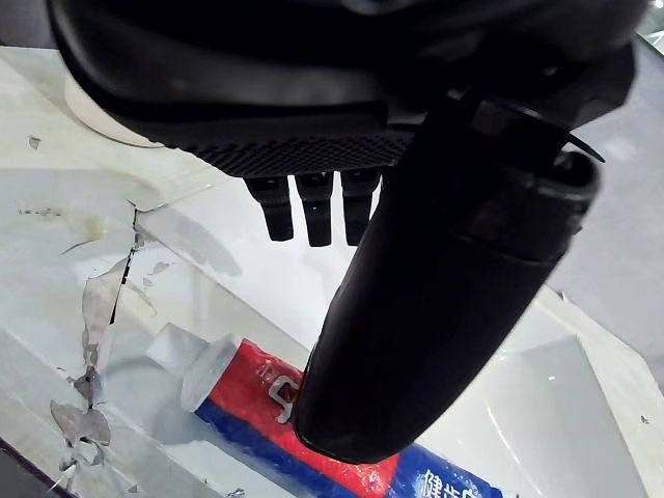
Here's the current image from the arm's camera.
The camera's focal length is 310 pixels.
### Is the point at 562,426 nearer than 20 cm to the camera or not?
no

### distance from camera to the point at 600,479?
30.3 cm

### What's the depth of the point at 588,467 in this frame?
31.4 cm

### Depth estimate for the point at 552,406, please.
38.2 cm

